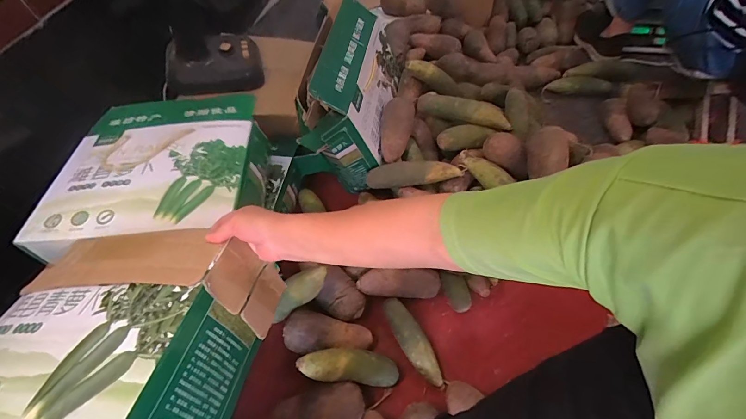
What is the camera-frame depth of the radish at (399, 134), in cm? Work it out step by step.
Edges: (400, 96), (389, 163)
True size parallel to the image plane ≈ 15.9 cm
Size in the image = √((400 − 389)² + (163 − 96)²) = 68 px
Focal length ≈ 360 px
Depth = focal length × true size ÷ size in the image = 360 × 15.9 ÷ 68 = 84.2 cm
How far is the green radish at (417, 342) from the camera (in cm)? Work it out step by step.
Edges: (387, 299), (441, 386)
True size parallel to the image plane ≈ 20.2 cm
Size in the image = √((441 − 387)² + (386 − 299)²) = 102 px
Depth = focal length × true size ÷ size in the image = 360 × 20.2 ÷ 102 = 71.3 cm
